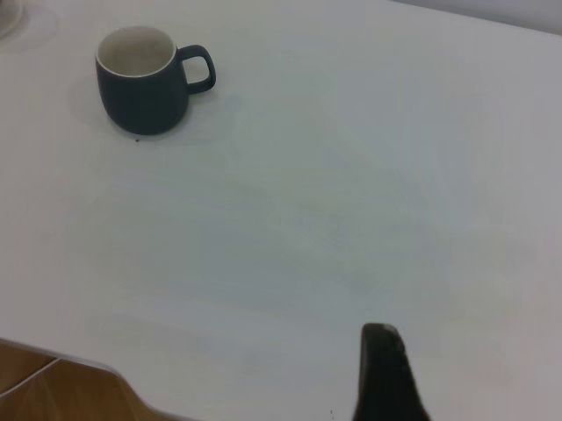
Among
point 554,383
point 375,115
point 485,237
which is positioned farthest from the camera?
point 375,115

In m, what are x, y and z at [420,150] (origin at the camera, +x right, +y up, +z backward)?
(0.161, 0.072, -0.599)

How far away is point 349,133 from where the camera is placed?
1.993ft

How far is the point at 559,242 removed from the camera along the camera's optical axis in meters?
0.54

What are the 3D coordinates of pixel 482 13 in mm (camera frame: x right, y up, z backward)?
(280, 274, -732)

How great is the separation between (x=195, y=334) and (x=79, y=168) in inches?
8.86

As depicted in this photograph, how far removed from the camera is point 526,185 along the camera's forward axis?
579mm

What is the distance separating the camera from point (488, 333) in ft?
1.61

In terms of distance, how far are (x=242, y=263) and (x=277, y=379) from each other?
4.52 inches

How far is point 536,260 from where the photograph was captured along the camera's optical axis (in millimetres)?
532

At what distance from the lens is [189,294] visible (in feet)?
1.64

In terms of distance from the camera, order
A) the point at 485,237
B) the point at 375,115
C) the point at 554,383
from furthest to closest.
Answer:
the point at 375,115 > the point at 485,237 > the point at 554,383

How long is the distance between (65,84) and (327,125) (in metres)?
0.31

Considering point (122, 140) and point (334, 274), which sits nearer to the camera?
point (334, 274)

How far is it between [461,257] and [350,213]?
11.6 centimetres

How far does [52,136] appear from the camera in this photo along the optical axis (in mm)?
589

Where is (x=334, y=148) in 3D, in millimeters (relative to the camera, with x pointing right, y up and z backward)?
(65, 74, -596)

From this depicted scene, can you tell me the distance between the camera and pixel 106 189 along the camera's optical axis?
0.56 meters

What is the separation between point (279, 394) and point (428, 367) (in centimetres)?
13.4

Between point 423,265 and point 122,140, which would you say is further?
point 122,140

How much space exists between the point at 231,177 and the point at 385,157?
172 millimetres

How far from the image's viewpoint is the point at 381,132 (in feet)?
2.00

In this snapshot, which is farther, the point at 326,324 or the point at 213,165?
the point at 213,165
